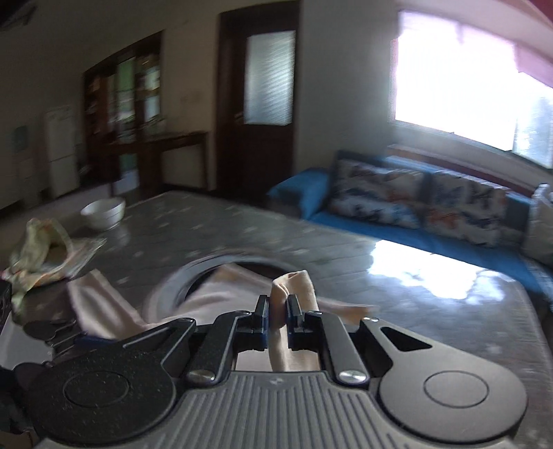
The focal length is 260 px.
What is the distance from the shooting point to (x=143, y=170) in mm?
2707

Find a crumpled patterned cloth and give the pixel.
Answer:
(45,256)

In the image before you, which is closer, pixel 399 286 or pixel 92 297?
pixel 92 297

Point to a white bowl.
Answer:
(103, 209)

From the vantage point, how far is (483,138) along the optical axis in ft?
6.024

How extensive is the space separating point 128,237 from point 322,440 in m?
0.664

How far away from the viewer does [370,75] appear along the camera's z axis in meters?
1.573

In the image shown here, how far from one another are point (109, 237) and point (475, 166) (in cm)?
277.6

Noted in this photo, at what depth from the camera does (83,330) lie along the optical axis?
0.296 meters

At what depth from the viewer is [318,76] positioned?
68.08 inches

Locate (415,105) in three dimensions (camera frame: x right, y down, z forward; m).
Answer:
(1.395, -1.360, 2.053)

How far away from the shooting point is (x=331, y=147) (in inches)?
76.49

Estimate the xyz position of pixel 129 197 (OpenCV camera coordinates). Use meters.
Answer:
(-1.877, -0.548, 2.825)

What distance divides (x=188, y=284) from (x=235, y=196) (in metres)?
2.177

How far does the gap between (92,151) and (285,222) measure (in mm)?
4371

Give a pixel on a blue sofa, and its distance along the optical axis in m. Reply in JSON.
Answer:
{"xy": [403, 233], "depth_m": 1.431}

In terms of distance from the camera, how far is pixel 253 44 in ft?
6.703

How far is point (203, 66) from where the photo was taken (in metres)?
2.047

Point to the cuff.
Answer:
(294, 287)

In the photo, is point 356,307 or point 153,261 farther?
point 153,261

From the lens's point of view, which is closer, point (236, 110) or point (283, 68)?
point (283, 68)
